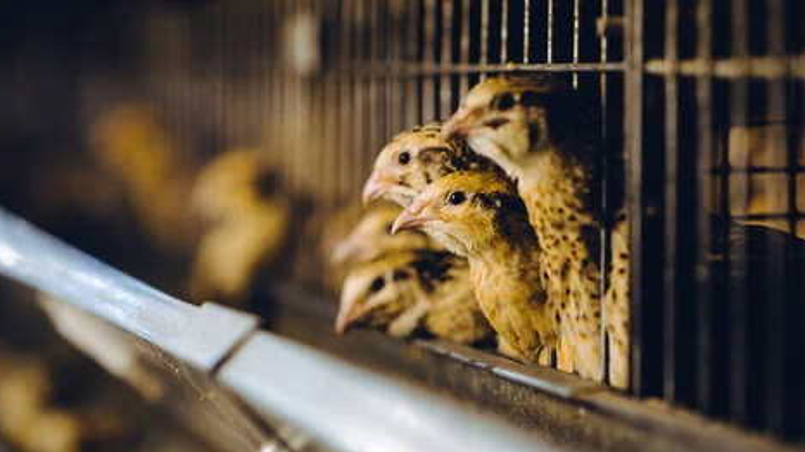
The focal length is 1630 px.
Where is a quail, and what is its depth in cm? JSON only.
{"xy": [557, 204], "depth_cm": 53.7}
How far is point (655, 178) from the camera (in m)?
0.533
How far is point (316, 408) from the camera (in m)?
0.433
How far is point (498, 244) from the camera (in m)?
0.552
